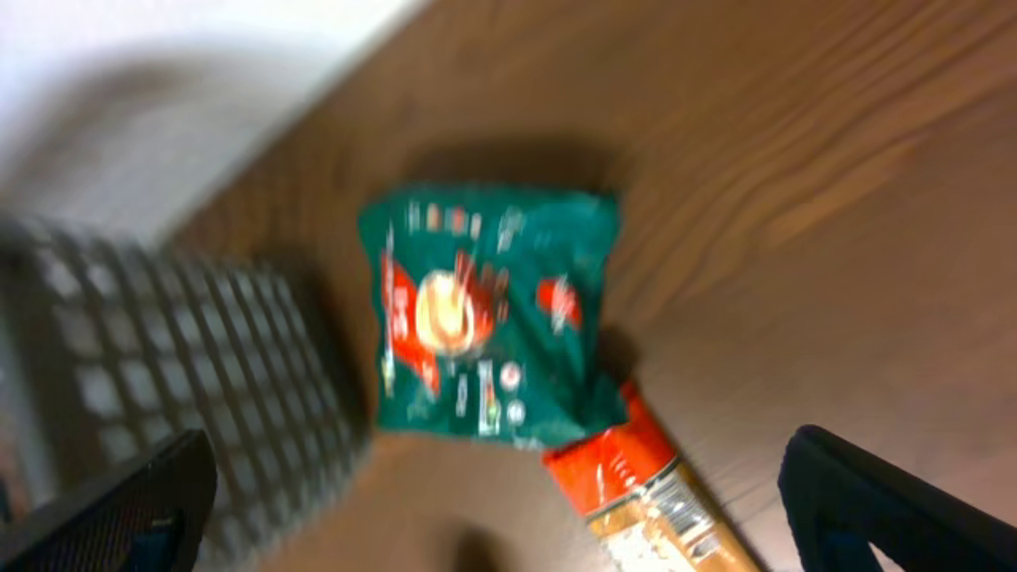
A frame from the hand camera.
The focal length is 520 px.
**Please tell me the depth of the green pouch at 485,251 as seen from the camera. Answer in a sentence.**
Seen from the camera, the green pouch at 485,251 lies at a depth of 37.2 centimetres.

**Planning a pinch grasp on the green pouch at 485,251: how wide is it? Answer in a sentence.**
Measured across, the green pouch at 485,251 comes to 16.8 centimetres.

